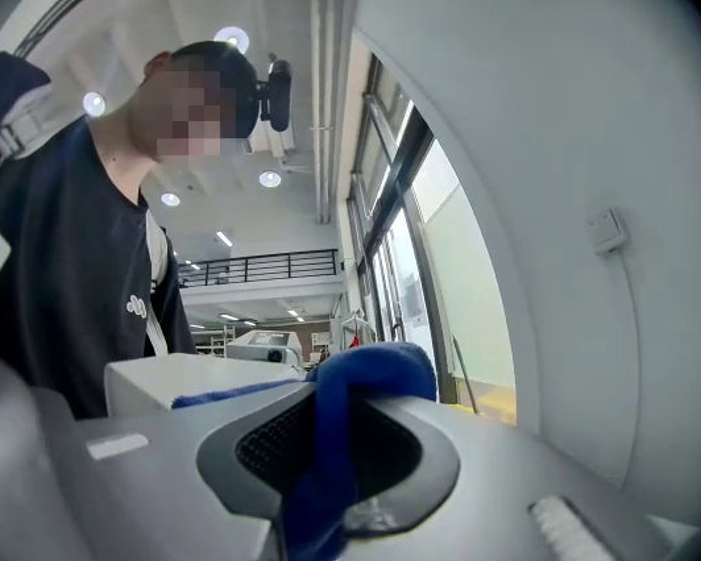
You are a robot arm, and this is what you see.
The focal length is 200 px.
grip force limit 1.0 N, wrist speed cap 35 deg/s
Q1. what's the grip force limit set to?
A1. The grip force limit is 1.0 N.

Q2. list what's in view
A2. A person in a black top with head-mounted gear, a blue cloth, grey gripper parts, a white box-like object, tall windows, ceiling lights and a railing.

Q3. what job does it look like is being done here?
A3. It looks like a cloth is being handled with the gripper, possibly for wiping something down, though the exact task isn't clear.

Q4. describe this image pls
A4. A wide-angle view past a grey gripper with a blue cloth at it, with a person in a black top leaning in on the left and a bright, high-ceilinged room with tall windows behind.

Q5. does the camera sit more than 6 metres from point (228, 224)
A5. no

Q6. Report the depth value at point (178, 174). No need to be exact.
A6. 3.4 metres

